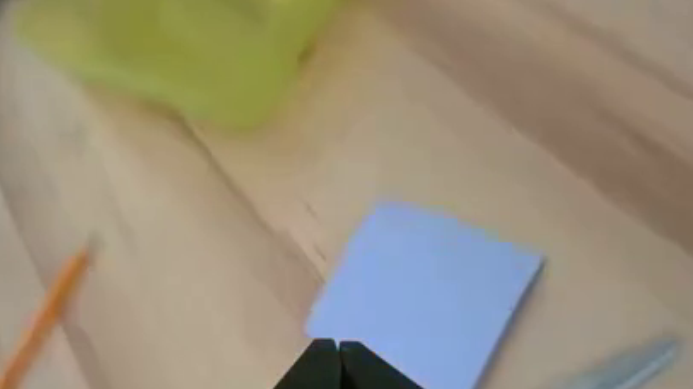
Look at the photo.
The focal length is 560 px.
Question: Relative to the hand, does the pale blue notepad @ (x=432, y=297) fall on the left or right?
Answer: Right

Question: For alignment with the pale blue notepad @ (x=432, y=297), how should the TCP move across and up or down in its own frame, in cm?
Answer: Right by 4.9 centimetres, then down by 3.7 centimetres

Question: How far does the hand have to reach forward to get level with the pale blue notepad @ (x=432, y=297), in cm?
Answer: Around 11.4 centimetres

